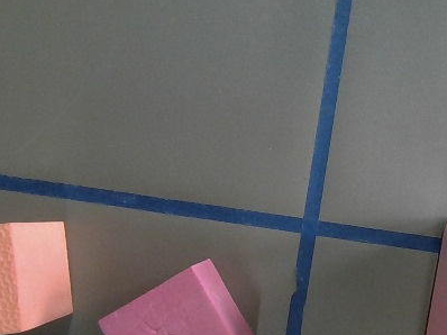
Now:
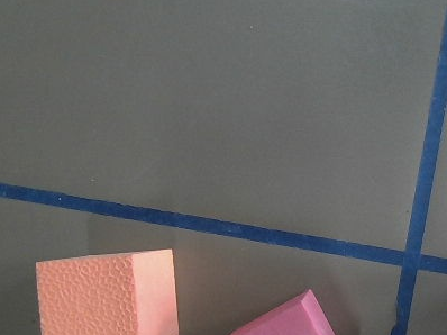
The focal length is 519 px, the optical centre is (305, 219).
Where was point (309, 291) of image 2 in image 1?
[207, 260]
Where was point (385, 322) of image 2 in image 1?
[285, 289]
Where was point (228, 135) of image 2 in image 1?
[121, 102]
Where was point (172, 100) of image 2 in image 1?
[60, 66]
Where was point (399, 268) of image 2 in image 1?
[298, 235]
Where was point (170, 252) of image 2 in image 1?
[61, 224]
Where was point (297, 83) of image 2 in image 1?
[191, 49]
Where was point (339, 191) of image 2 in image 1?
[237, 159]
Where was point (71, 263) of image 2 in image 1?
out of view
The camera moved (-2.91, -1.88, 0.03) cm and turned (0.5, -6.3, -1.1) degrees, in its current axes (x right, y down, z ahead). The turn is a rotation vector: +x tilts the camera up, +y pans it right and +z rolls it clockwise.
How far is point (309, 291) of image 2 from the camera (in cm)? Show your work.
In image 1: (207, 260)
Lens distortion: small
Corrected for the turn = (207, 260) rotated by (-0.5, 6.3, 1.1) degrees = (264, 263)
Parallax in x = 264 − 309 = -45 px
Pixels from centre = 264 − 305 = -41 px
Depth = (focal length × move right − pixels from centre × move ahead) ÷ parallax = (519 × (-2.91) − (-41) × 0.03) ÷ (-45) = (-1510.29 − (-1.23)) ÷ (-45) = -1509.06 ÷ (-45) = 33.5 cm
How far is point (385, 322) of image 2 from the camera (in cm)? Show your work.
In image 1: (285, 289)
Lens distortion: small
Corrected for the turn = (285, 289) rotated by (-0.5, 6.3, 1.1) degrees = (341, 294)
Parallax in x = 341 − 385 = -44 px
Pixels from centre = 341 − 305 = 36 px
Depth = (focal length × move right − pixels from centre × move ahead) ÷ parallax = (519 × (-2.91) − 36 × 0.03) ÷ (-44) = (-1510.29 − 1.08) ÷ (-44) = -1511.37 ÷ (-44) = 34.3 cm
